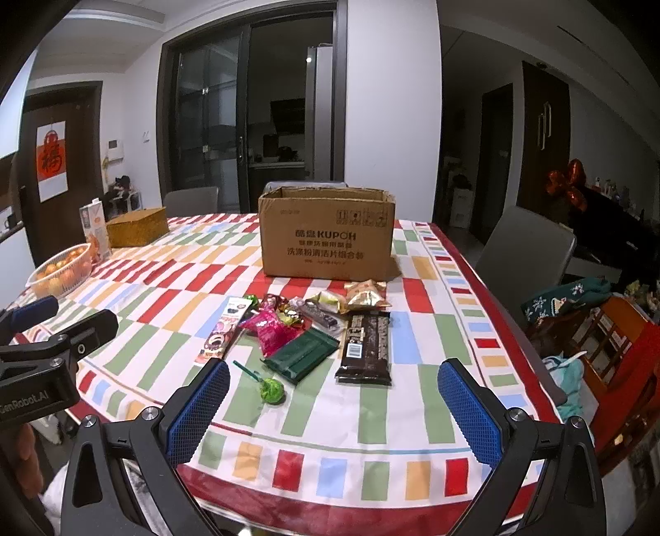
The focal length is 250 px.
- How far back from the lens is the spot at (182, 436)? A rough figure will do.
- 6 centimetres
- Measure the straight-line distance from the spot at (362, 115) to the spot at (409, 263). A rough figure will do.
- 125 centimetres
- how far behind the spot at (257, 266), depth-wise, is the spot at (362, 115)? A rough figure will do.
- 79 centimetres
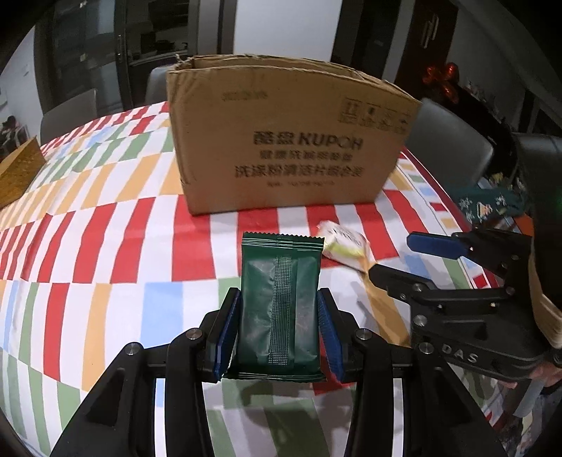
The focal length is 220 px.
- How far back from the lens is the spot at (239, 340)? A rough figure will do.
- 10 centimetres
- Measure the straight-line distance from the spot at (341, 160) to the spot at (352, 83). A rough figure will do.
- 8 centimetres
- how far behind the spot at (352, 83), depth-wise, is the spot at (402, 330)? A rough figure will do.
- 4 centimetres
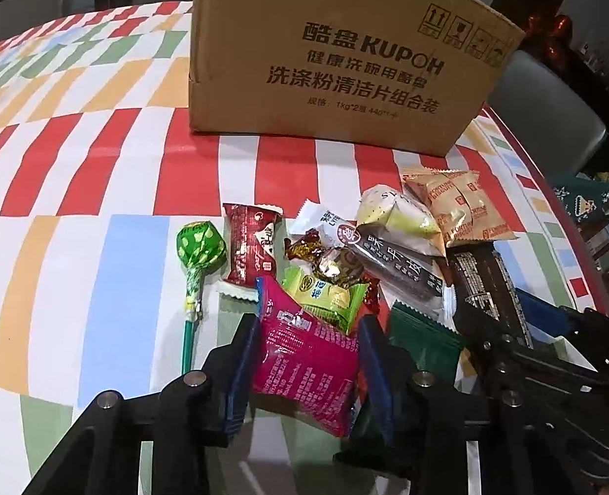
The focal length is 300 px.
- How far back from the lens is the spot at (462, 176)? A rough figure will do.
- 19 centimetres
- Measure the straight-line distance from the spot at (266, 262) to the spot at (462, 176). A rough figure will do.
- 15 centimetres
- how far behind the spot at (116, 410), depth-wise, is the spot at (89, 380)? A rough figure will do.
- 5 centimetres
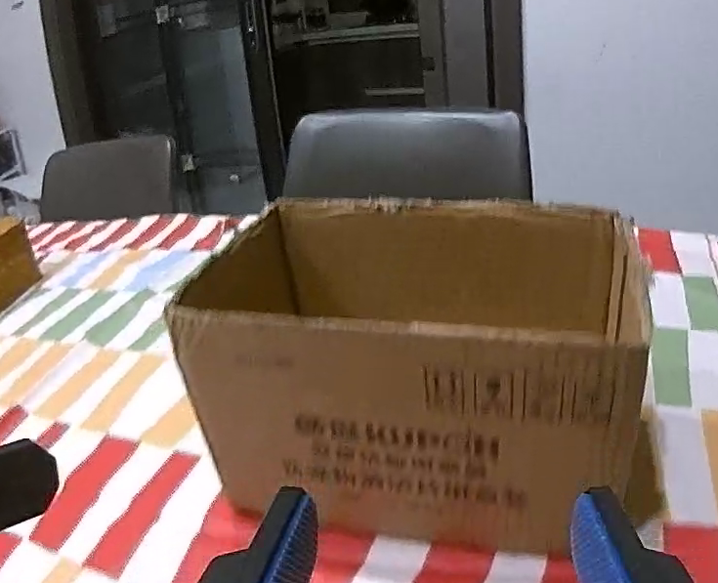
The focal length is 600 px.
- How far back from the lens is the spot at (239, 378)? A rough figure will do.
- 30 centimetres
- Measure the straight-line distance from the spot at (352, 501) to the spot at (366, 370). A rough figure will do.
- 10 centimetres
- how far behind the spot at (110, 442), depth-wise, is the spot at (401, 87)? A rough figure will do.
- 299 centimetres
